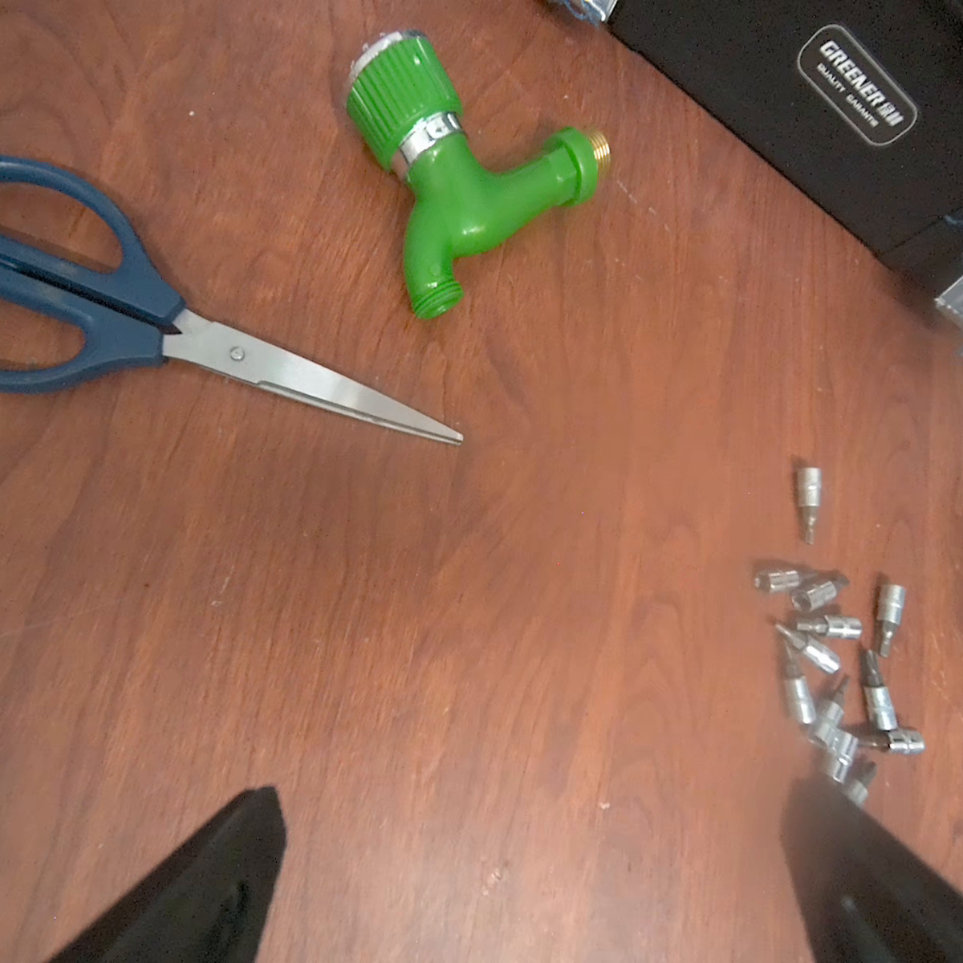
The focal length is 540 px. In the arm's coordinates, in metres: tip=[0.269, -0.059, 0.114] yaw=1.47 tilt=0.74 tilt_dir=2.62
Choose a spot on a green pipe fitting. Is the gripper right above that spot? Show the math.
Green pipe fitting: pixel (478, 205)
Going straight down, the gripper lands at: (435, 707)
Error right in the image ≈ 0.004 m
Error up in the image ≈ 0.169 m
Image right, in the arm's axes = (cos(yaw), sin(yaw)) = (cos(1.47), sin(1.47)) = (0.101, 0.995)
Image up, in the arm's axes = (-sin(yaw), cos(yaw)) = (-0.995, 0.101)
Move = error right × image right + error up × image up = 0.004 × (0.101, 0.995) + 0.169 × (-0.995, 0.101) = (-0.168, 0.021) m
New position = tip + move = (0.269, -0.059) + (-0.168, 0.021) = (0.101, -0.038) m
Distance to move = √((-0.168)² + 0.021²) = 0.169 m
Lined up (within 0.02 m)? 0.169 ≥ 0.02, so no
